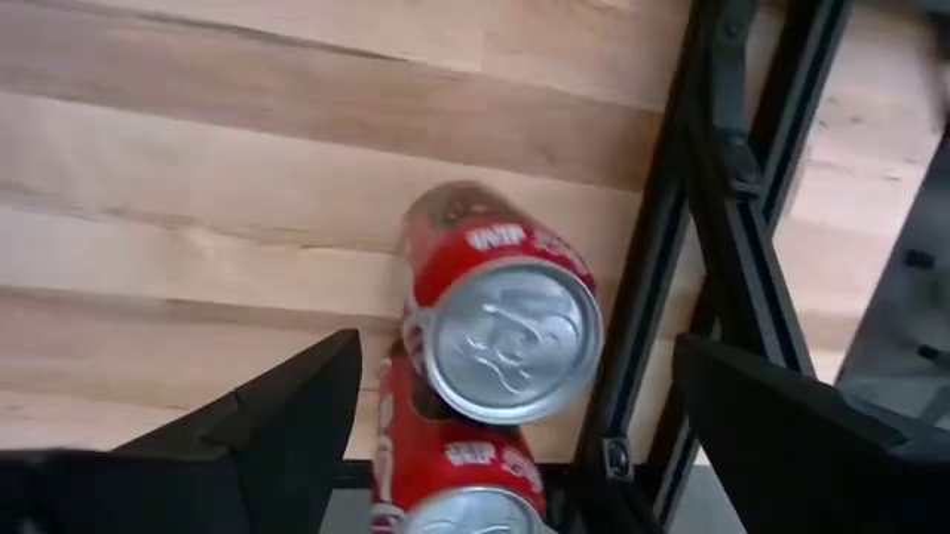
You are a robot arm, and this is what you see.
- move to the red can located at (x=456, y=476) in tool frame: 20 millimeters left / 69 millimeters down / 32 millimeters forward.
